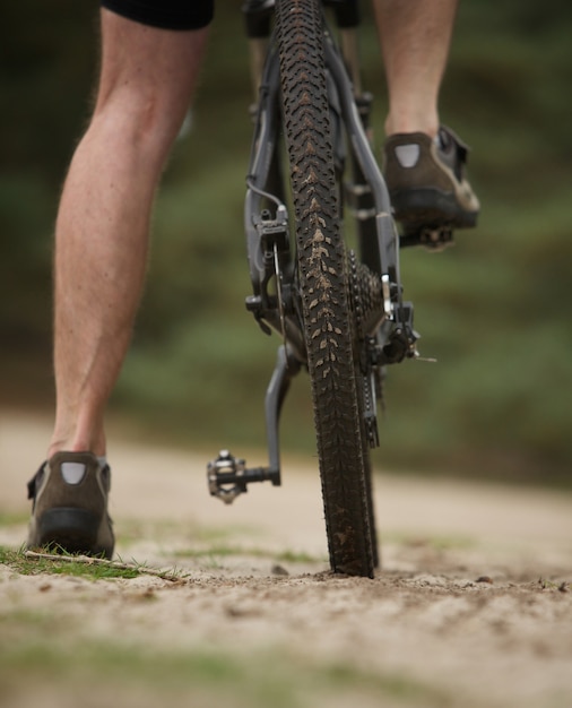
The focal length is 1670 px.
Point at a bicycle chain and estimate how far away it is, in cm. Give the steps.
Pixel: (361, 311)
Edges: (352, 250), (374, 447)
Size in pixels = √((374 - 352)² + (447 - 250)²) = 198 px
Actual size ≈ 22.9 cm
Distance from the camera = focal length × actual size / size in pixels = 1670 × 22.9 / 198 = 193.1 cm
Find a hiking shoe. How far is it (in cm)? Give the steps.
Pixel: (429, 180)
Edges: (401, 134), (457, 227)
Size in pixels = √((457 - 401)² + (227 - 134)²) = 109 px
Actual size ≈ 13.8 cm
Distance from the camera = focal length × actual size / size in pixels = 1670 × 13.8 / 109 = 211.4 cm
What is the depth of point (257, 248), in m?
1.950
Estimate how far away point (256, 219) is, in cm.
196.5
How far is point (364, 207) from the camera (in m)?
2.435
